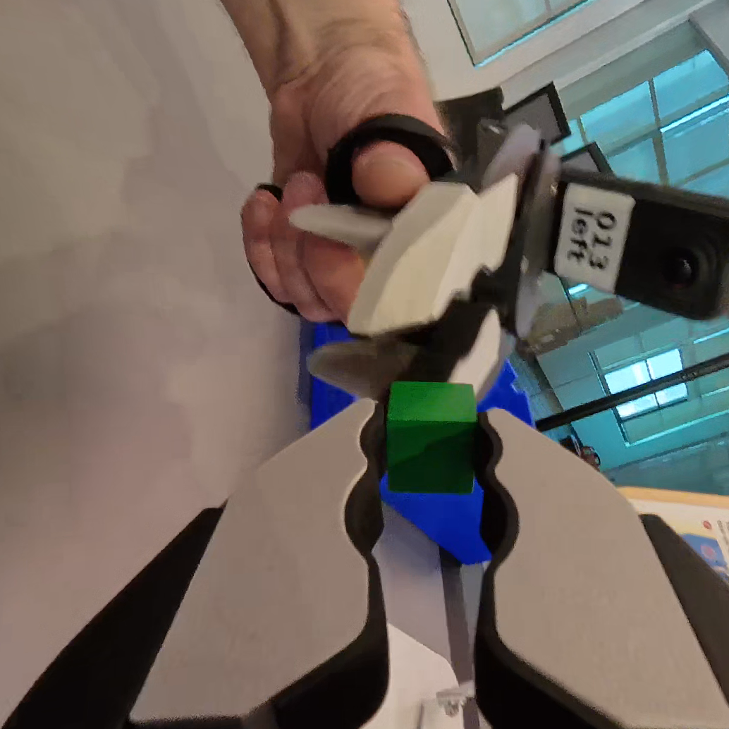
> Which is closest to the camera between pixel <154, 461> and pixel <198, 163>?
Should be pixel <154, 461>.
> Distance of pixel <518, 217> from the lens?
Pixel <518, 217> sits about 21.2cm away.
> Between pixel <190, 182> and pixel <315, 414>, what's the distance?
The distance is about 16.8cm.
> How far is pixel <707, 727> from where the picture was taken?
I'd say 5.4cm.
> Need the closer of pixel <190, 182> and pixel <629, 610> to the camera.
Pixel <629, 610>, by the look of it.
